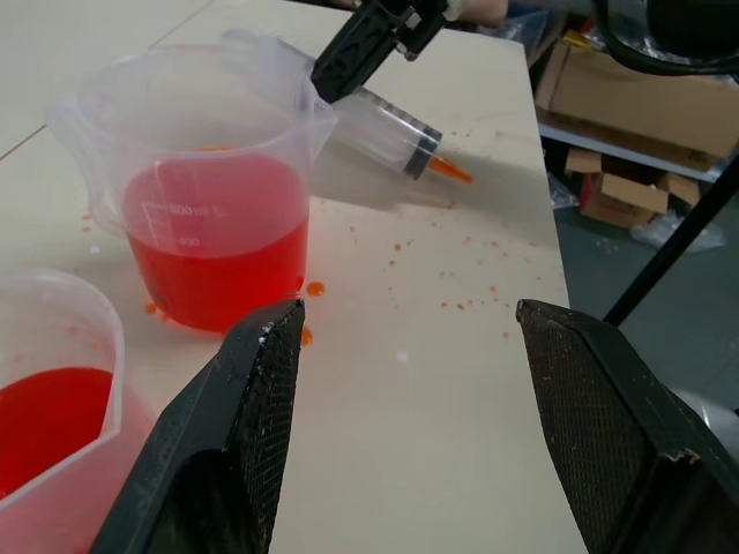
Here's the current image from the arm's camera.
depth from camera for the spot at <443, 335>
Round it. Say it as you would aloud.
Answer: Twenty-four centimetres.
depth from camera for the spot at <359, 216>
Round it. Say it as you would aloud.
Answer: Thirty centimetres.
depth from camera for the spot at <245, 241>
Round it. Say it as you would aloud.
Answer: Nineteen centimetres.
depth from camera for the spot at <568, 438>
Round it. Say it as you would aloud.
Answer: Eight centimetres.
depth from camera for the spot at <183, 161>
Round it. Say it as you would aloud.
Answer: Sixteen centimetres.
depth from camera for the spot at <463, 334>
Round it. Say it as you would aloud.
Answer: Twenty-five centimetres.
